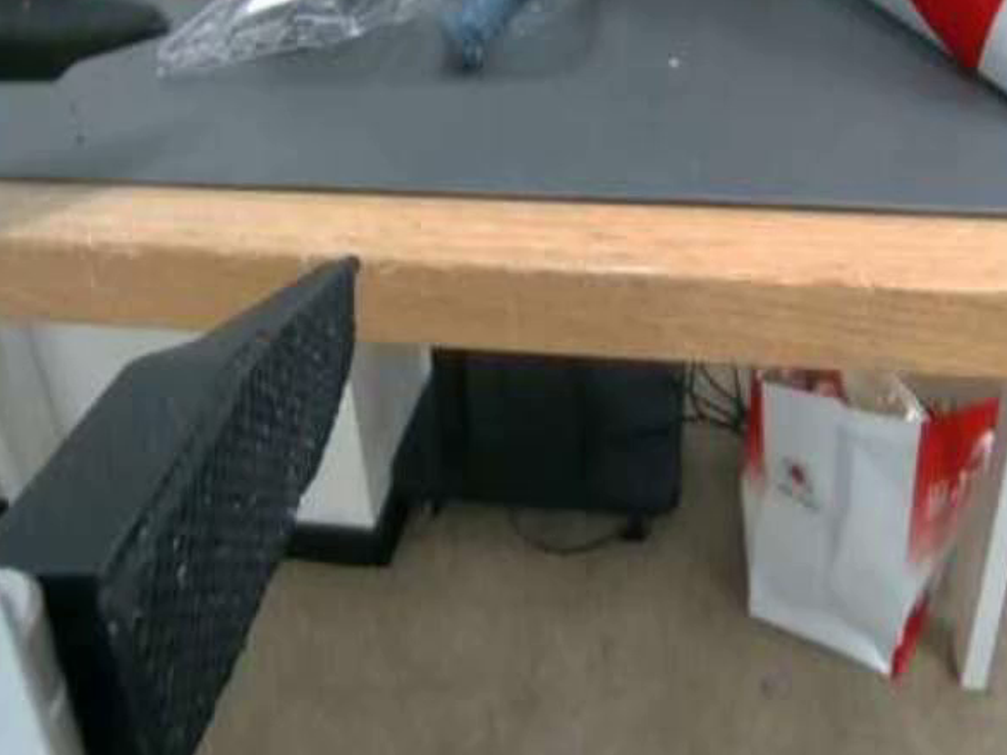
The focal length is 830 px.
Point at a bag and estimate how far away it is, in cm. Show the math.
Position in the image: (853, 492)
Edges: (742, 491), (951, 540)
Apparent size = √((951 - 742)² + (540 - 491)²) = 215 px
Real size ≈ 26.6 cm
Distance = focal length × real size / apparent size = 830 × 26.6 / 215 = 102.7 cm
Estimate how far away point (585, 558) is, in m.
1.26
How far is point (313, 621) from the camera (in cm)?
118.6
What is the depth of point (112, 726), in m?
0.07
